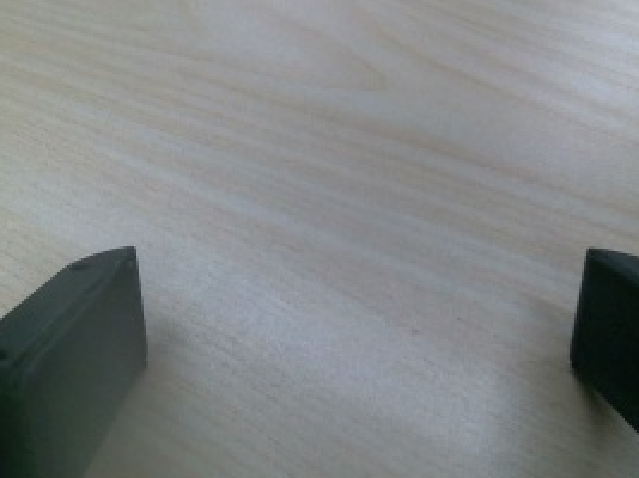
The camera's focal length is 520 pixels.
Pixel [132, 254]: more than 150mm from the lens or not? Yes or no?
no

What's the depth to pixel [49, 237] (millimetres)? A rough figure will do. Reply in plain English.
114mm or so.

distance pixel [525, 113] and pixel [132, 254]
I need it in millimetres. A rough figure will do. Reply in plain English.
102mm

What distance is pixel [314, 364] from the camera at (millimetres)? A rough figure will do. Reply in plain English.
Roughly 101mm from the viewpoint.

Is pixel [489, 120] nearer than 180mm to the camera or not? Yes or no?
yes

